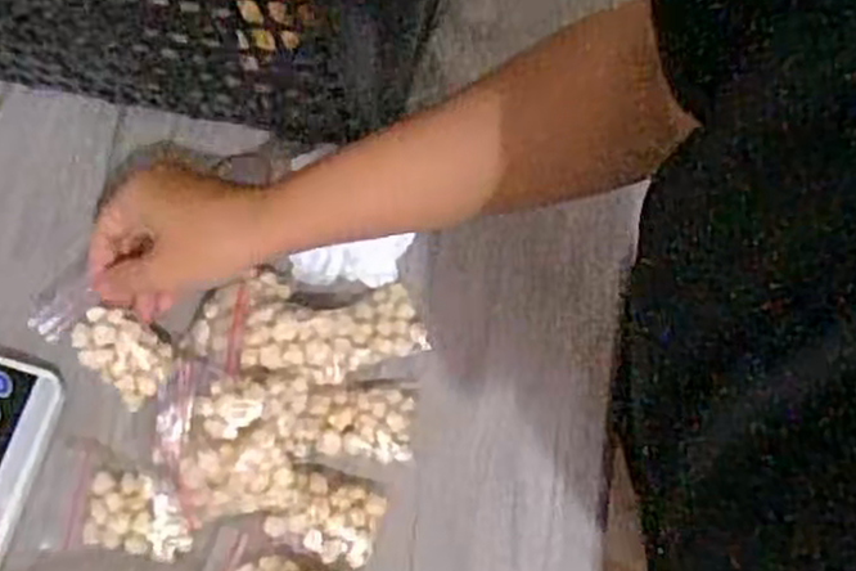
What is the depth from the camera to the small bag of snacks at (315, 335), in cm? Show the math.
Opposite edges: (229, 351), (426, 330)
Real size across the view ≈ 10.2 cm
Size in the image = √((426 − 229)² + (351 − 330)²) = 198 px
Focal length ≈ 1000 px
Depth = focal length × real size / size in the image = 1000 × 10.2 / 198 = 51.5 cm
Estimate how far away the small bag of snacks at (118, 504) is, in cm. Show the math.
Opposite edges: (42, 524), (194, 524)
Real size across the view ≈ 7.6 cm
Size in the image = 194 − 42 = 152 px
Depth = focal length × real size / size in the image = 1000 × 7.6 / 152 = 50.0 cm
